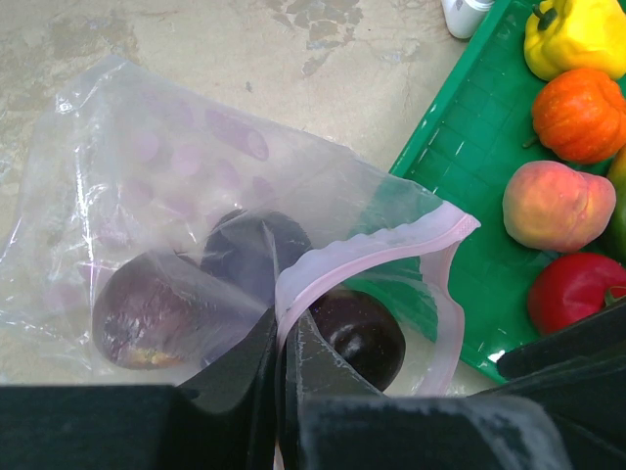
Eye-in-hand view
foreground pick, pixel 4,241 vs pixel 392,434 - pixel 392,434
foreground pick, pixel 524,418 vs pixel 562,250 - pixel 524,418
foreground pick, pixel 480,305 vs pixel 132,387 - pixel 132,387
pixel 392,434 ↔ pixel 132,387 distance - 21 millimetres
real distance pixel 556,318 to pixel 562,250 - 55 millimetres
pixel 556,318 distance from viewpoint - 313 millimetres
